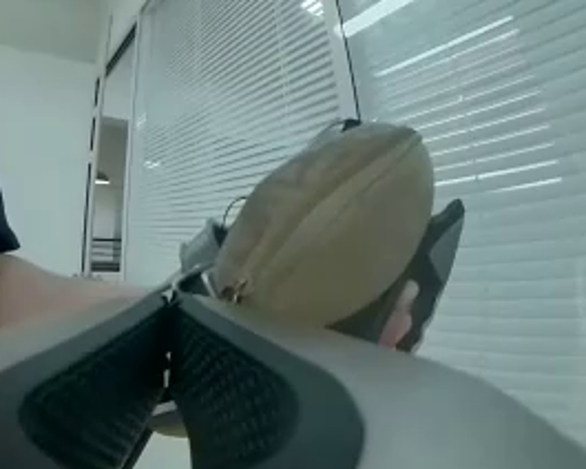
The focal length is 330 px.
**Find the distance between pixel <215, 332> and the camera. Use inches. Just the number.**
3.5

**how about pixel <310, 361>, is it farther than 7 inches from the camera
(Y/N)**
N

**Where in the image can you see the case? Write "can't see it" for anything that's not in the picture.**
<332, 220>

